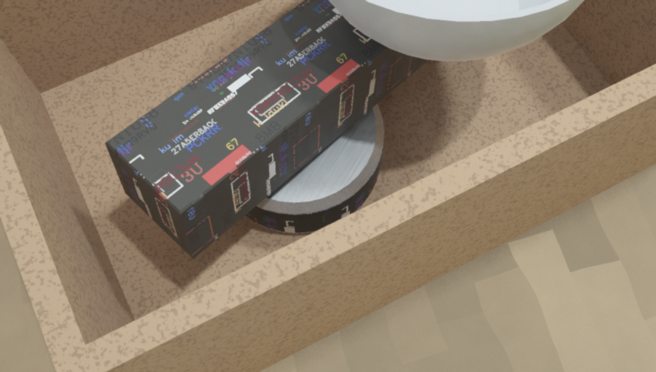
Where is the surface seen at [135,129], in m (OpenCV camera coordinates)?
(-0.076, -0.023, 0.282)

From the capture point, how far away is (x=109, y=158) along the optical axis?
1.227ft

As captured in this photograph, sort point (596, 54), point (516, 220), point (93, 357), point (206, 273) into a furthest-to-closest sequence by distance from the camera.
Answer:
point (596, 54) > point (206, 273) > point (516, 220) > point (93, 357)

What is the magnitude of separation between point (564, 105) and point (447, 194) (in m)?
0.178

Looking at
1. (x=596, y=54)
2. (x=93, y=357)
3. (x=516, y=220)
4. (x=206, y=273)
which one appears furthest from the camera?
(x=596, y=54)

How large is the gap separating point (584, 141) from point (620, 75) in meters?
0.140

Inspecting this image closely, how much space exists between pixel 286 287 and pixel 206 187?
0.058 m

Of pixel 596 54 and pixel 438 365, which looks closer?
pixel 438 365

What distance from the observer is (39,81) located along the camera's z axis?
15.01 inches

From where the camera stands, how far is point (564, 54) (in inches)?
15.70

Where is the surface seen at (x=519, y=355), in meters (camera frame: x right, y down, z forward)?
(0.090, 0.080, 0.336)

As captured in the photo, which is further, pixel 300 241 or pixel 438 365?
pixel 438 365

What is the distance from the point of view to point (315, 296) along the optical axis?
26.2cm

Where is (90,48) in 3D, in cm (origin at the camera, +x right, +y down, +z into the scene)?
(-12.6, -7.3, 37.9)

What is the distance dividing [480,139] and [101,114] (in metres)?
0.204

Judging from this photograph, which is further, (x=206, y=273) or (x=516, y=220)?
(x=206, y=273)

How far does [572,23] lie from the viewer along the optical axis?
397 mm

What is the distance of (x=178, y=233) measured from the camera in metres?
0.287

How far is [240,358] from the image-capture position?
29.0cm

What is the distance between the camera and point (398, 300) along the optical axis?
34.7cm

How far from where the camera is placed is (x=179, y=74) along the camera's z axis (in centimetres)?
39.4

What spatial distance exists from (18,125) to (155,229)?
0.097 m
